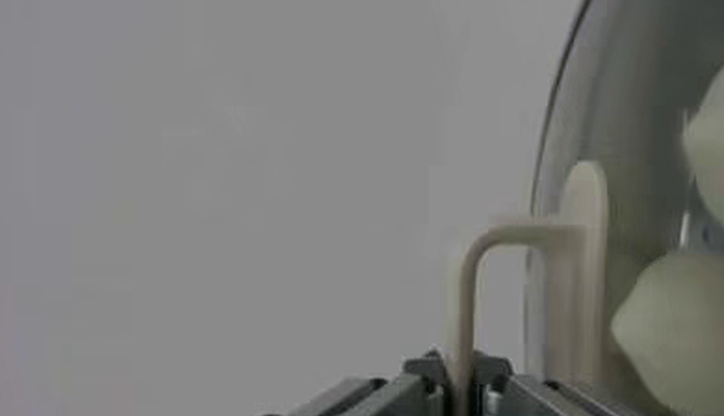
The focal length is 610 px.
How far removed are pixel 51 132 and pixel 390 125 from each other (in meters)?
0.272

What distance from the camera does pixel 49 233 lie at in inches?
20.37

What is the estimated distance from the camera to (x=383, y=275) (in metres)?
0.497

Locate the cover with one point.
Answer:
(580,110)

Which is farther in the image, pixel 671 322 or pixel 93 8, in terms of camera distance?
pixel 93 8

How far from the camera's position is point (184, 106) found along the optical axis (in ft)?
1.673

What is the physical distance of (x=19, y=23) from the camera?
1.710 feet

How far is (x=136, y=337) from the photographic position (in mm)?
507

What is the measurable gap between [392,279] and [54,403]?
0.938 ft

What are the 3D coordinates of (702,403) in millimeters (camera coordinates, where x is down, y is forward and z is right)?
(80, 235, 140)

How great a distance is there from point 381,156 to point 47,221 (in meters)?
0.272

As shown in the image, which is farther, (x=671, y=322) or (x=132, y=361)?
(x=132, y=361)

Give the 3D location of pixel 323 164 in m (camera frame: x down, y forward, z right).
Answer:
(-0.035, 0.502, -0.029)

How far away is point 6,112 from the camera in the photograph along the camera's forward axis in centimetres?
52.1

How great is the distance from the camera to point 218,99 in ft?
1.668

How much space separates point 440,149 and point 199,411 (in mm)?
285

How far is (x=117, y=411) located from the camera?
50.6 cm
